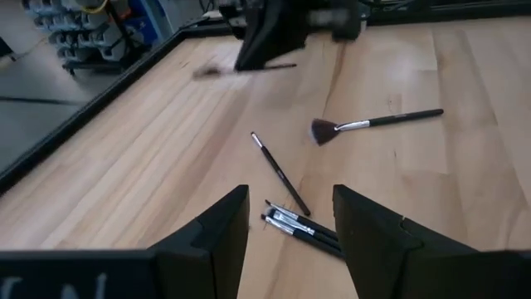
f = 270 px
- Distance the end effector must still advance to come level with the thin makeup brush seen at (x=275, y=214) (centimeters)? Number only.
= 11.8
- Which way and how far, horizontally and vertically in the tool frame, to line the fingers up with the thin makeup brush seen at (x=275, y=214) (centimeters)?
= left 0.3 and down 8.4
